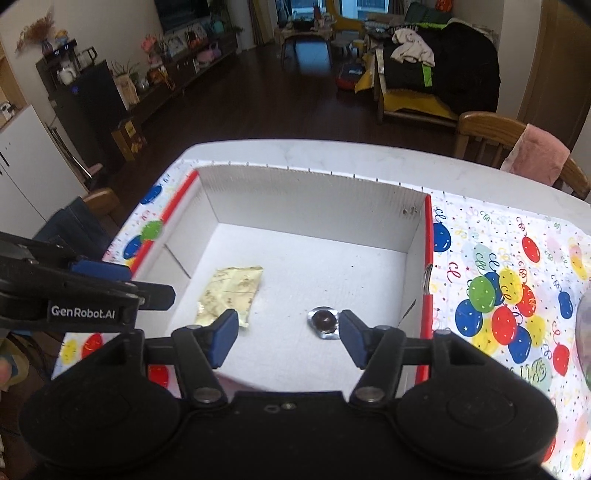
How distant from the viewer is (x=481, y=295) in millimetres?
291

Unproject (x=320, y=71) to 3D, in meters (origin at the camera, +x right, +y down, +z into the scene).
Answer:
(0.330, -1.973, 2.552)

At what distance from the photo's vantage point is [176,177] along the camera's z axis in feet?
1.611

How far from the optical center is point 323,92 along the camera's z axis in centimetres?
220.2

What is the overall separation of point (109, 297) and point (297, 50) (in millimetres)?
4180

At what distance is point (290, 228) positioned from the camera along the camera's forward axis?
370 millimetres

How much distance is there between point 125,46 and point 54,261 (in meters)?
3.075

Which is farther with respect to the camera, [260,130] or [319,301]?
[260,130]

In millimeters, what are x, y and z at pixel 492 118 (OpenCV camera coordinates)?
(517, -340, 500)

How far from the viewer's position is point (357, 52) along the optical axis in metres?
2.957

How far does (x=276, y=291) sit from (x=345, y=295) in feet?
0.275

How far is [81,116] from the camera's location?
4.690ft

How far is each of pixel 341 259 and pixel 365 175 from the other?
173 millimetres

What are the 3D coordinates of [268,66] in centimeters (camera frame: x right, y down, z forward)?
(-27.2, -227.7, 283.7)

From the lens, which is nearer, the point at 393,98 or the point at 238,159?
the point at 238,159

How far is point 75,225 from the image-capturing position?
0.460 meters

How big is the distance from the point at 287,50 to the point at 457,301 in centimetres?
383.6

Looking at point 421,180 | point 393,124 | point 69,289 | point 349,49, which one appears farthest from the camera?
point 349,49

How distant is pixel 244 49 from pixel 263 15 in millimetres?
709

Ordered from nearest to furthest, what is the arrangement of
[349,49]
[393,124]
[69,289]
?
[69,289], [393,124], [349,49]

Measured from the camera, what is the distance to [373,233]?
12.99 inches

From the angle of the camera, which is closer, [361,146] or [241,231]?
[241,231]

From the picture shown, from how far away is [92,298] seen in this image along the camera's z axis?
3.87 inches
